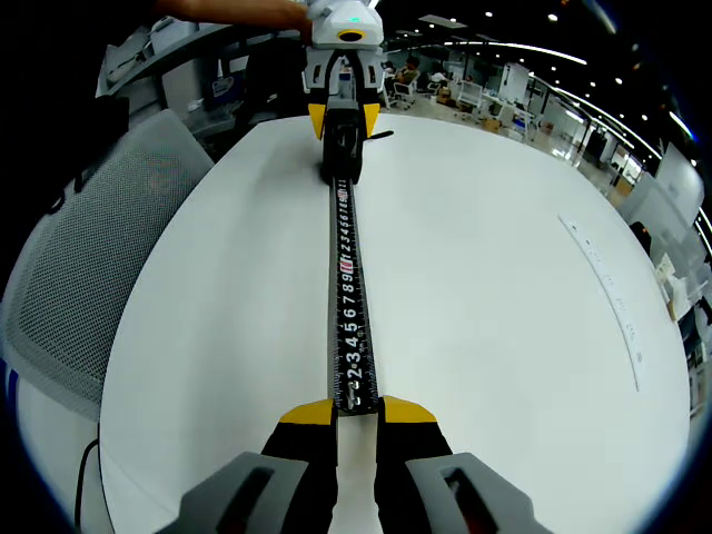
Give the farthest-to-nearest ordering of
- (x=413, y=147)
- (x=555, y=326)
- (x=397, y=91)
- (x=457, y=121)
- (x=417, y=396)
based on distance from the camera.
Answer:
1. (x=397, y=91)
2. (x=457, y=121)
3. (x=413, y=147)
4. (x=555, y=326)
5. (x=417, y=396)

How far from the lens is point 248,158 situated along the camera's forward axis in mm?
330

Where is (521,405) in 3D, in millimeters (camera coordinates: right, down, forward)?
(118, 88, 125)

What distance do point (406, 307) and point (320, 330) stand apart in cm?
6.4

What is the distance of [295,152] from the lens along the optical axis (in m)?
0.33

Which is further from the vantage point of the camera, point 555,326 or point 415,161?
point 415,161

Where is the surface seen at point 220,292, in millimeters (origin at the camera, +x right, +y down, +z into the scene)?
(-115, 6, 171)

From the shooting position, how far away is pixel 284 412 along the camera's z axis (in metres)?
0.12

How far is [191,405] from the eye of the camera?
0.12 metres

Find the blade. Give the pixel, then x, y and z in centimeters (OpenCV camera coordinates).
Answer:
(349, 300), at (-0.7, 1.1, 15.8)

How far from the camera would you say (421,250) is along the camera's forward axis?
0.20m

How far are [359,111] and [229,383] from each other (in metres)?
0.29

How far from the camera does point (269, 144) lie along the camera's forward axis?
0.37m

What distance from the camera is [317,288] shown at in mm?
177

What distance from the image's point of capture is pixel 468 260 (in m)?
0.20

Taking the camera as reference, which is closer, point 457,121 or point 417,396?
point 417,396

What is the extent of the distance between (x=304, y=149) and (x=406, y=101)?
461.0cm

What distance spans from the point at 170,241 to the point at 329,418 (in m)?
0.26
